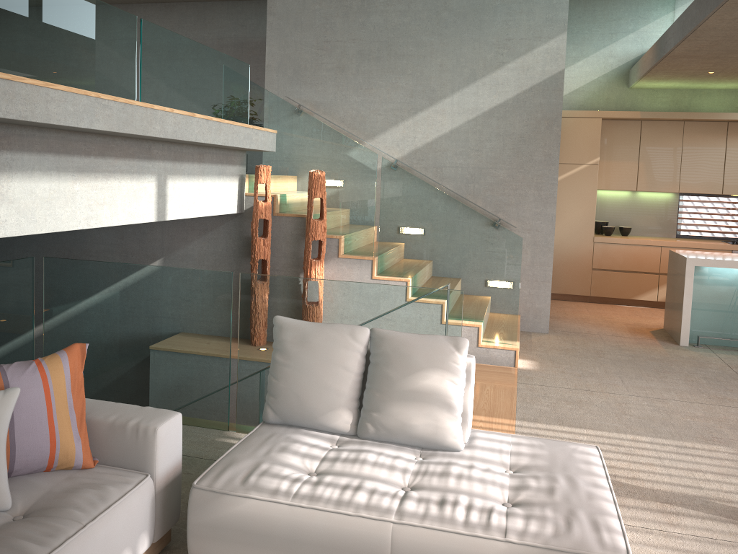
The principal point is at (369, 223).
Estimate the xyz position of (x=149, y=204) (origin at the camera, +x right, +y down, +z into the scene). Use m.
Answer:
(-1.53, -0.13, 4.45)

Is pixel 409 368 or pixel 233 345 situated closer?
pixel 409 368

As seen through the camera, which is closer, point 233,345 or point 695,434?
point 695,434

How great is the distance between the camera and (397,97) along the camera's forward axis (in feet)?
22.9

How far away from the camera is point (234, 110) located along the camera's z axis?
5461 millimetres

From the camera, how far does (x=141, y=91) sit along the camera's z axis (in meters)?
4.14

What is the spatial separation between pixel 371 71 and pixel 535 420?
4235 mm

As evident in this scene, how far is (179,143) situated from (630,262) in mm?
6210

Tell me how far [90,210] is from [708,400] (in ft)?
15.0

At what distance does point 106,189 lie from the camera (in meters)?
3.98

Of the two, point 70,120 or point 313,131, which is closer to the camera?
point 70,120

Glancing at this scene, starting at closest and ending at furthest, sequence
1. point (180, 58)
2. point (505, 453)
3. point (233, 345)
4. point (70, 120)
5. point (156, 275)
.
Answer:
point (505, 453) → point (70, 120) → point (156, 275) → point (180, 58) → point (233, 345)

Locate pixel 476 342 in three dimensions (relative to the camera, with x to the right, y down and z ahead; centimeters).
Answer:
(93, 103, 553)

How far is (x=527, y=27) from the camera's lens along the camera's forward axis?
662 centimetres

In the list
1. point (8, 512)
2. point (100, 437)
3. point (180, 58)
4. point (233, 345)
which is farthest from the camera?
point (233, 345)

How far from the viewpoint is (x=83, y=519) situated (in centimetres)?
213

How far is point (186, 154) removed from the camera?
4.89 m

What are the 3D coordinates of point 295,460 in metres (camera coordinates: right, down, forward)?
(-0.31, 0.98, 2.64)

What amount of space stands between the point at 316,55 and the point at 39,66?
13.8 feet

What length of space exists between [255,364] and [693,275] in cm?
471

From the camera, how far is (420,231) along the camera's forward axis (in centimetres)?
568

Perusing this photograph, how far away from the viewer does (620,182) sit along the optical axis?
8622 mm

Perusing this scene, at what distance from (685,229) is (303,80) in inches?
226
